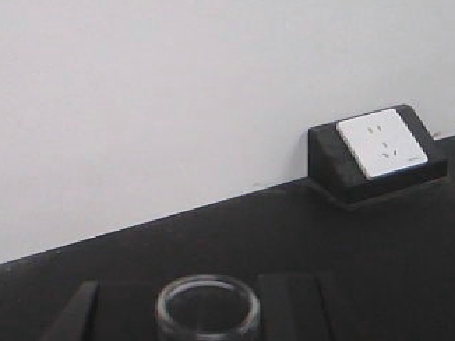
**Question:** length the wall socket box at (378, 153) please
Use centimetres. Leave out the unit.
**Answer:** 15.6

**Question:** In this picture, how far from the camera is the wall socket box at (378, 153)? Use centimetres. Leave out the unit.
**Answer:** 82.7

**Question:** Does the wall socket box at (378, 153) surpass 7 cm in width?
**Answer:** yes

